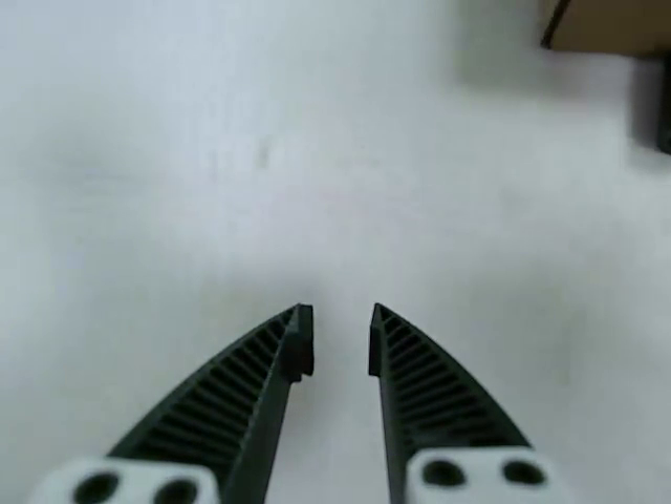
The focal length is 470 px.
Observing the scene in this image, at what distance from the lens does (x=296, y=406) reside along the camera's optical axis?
151mm

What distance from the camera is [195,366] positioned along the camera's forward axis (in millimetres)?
157

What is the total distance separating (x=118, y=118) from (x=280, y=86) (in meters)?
0.07

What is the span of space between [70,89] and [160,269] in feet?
0.29

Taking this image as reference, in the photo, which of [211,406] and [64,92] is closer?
[211,406]

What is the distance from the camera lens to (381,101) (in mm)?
181

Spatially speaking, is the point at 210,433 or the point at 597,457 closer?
the point at 210,433

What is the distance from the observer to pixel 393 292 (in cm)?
15.9

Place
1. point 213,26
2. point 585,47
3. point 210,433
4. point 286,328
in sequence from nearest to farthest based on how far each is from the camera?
1. point 210,433
2. point 286,328
3. point 585,47
4. point 213,26

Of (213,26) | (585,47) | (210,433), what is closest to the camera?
(210,433)

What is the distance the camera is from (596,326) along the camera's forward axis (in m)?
0.15

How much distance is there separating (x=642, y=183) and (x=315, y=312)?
12.1 centimetres

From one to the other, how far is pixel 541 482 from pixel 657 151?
144 millimetres

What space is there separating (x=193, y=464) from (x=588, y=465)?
0.391ft

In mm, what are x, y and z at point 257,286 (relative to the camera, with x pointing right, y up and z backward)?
(-27, -12, -163)

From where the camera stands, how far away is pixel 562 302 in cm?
15.4

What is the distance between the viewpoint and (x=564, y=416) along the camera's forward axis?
14.4 cm

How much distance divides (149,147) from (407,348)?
13.0 cm

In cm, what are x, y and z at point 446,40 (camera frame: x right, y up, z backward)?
(4.3, 8.3, -18.7)

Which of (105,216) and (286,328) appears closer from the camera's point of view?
(286,328)

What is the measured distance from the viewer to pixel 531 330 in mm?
152

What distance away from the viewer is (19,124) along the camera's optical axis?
0.19 meters

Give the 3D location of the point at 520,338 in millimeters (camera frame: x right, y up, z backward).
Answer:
(59, -28, -152)
